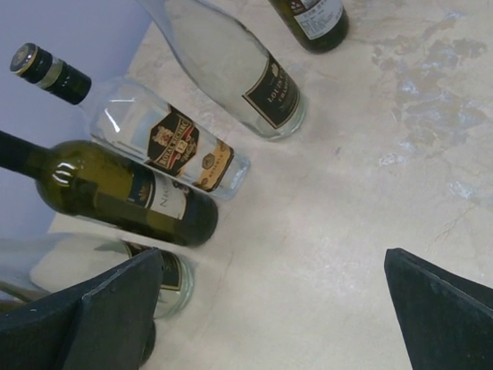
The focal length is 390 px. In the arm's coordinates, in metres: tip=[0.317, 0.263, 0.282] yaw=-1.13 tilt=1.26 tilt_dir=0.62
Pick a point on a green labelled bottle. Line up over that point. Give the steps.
Green labelled bottle: at (95, 186)
Going straight down, the gripper lands at: (414, 315)
Offset right in the image ~ -0.231 m
Offset up in the image ~ 0.108 m
Image right, in the arm's axes = (cos(yaw), sin(yaw)) = (cos(-1.13), sin(-1.13)) = (0.427, -0.904)
Image up, in the arm's axes = (-sin(yaw), cos(yaw)) = (0.904, 0.427)
Move = offset right * image right + offset up * image up = -0.231 * (0.427, -0.904) + 0.108 * (0.904, 0.427) = (-0.001, 0.255) m
New position = tip + move = (0.317, 0.263) + (-0.001, 0.255) = (0.316, 0.518) m
Length of the move = sqrt((-0.001)**2 + 0.255**2) = 0.255 m
Lined up already (within 0.02 m)? 0.255 >= 0.02, so no
